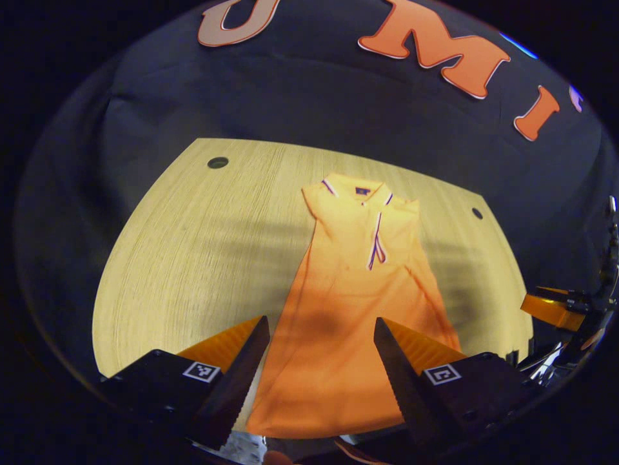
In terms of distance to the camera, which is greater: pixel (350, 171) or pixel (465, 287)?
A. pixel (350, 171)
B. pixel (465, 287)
A. pixel (350, 171)

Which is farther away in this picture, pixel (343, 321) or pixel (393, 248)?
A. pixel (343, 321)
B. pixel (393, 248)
B. pixel (393, 248)

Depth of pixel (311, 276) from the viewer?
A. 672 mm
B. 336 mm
B. 336 mm

